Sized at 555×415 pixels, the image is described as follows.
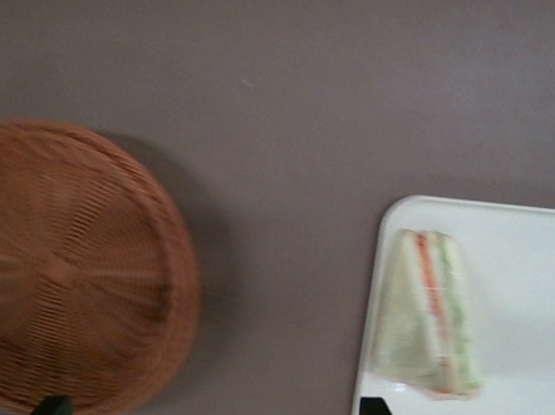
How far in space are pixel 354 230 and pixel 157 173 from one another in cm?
19.7

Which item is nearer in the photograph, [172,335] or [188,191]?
[172,335]

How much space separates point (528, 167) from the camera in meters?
0.446

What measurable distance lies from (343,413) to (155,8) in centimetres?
43.4

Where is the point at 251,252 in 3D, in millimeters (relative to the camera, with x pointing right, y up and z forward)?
(-26, -45, 474)

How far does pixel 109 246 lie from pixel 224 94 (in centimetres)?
18.4

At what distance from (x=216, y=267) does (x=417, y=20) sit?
28.9 cm

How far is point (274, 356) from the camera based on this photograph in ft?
1.592

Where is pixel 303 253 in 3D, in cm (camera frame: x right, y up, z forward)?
(2.4, -4.5, 47.1)

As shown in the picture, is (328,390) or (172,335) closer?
(172,335)

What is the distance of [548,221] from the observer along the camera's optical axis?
0.448 meters

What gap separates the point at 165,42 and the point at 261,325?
0.940 ft

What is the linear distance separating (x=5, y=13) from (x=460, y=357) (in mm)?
546

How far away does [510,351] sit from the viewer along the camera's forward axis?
0.462 metres

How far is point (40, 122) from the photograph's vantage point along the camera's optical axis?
16.96 inches

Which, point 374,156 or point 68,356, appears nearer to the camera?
point 374,156

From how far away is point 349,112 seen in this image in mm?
453

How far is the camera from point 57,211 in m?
0.472

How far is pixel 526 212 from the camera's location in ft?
1.472

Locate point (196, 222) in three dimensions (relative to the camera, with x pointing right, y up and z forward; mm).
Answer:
(-80, -15, 475)

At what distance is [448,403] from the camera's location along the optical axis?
0.472m
